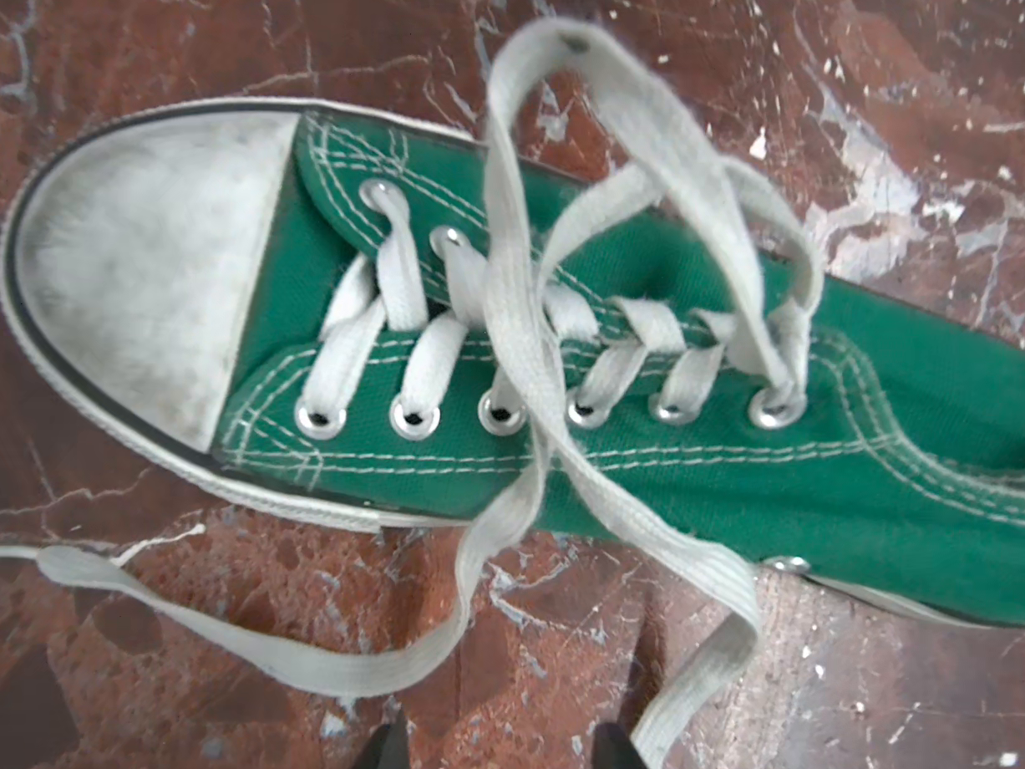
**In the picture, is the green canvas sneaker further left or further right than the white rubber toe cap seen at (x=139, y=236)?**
Right.

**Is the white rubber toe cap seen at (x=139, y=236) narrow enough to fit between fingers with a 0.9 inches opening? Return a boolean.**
False

